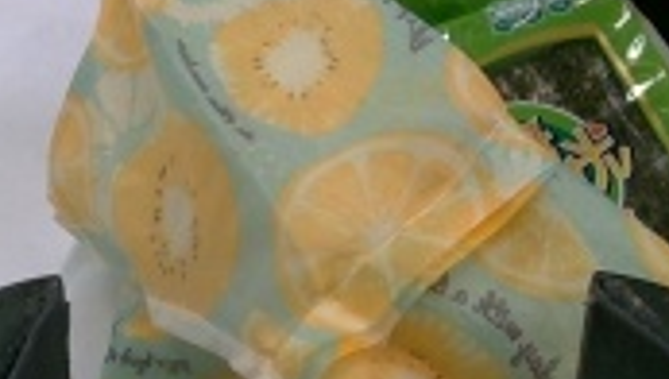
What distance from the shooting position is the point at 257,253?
6.82 inches

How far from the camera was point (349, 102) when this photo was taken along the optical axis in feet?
0.592

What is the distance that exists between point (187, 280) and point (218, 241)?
0.014 meters

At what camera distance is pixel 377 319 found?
163 mm

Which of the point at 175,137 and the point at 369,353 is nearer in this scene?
the point at 369,353

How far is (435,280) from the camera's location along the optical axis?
0.534 ft

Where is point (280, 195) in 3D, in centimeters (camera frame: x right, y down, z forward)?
(-1.1, 0.1, 17.1)

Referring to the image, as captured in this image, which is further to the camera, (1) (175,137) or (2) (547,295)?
(1) (175,137)

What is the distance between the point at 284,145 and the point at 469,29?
9.5 cm

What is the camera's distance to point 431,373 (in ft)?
0.544

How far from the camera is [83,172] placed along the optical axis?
0.213 m

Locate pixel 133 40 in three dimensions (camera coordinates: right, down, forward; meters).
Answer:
(-0.049, -0.036, 0.203)

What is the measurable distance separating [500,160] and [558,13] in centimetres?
9.6

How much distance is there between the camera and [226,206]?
179mm

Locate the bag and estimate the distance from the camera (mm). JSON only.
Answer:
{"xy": [334, 203], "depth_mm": 170}

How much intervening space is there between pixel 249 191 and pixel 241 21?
0.045 meters

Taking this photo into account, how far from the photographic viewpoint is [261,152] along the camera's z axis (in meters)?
0.176

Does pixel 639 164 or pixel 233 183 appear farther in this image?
pixel 639 164
